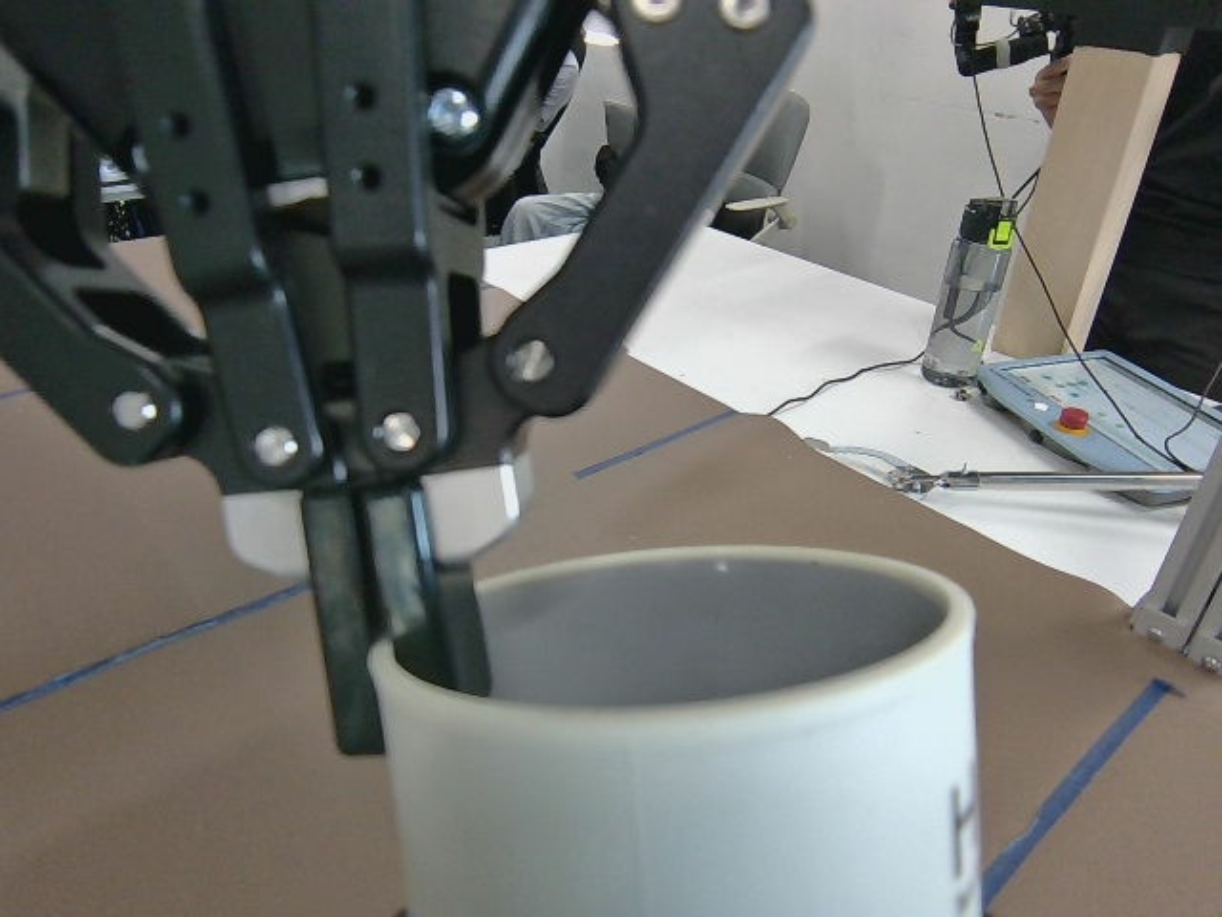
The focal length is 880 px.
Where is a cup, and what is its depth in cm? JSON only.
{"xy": [718, 730], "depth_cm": 9.6}
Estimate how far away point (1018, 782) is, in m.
0.467
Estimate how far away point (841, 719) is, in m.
0.100
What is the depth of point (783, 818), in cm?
9.8
